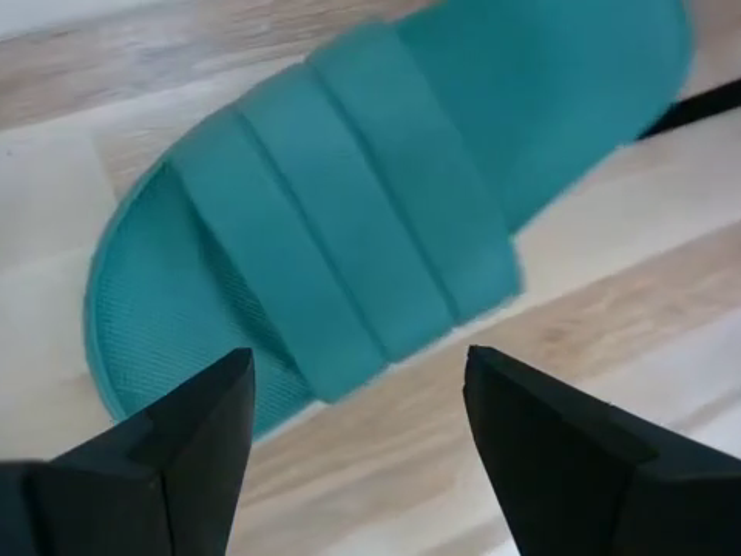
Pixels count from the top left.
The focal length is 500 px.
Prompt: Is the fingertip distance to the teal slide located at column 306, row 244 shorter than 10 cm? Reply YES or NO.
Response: YES.

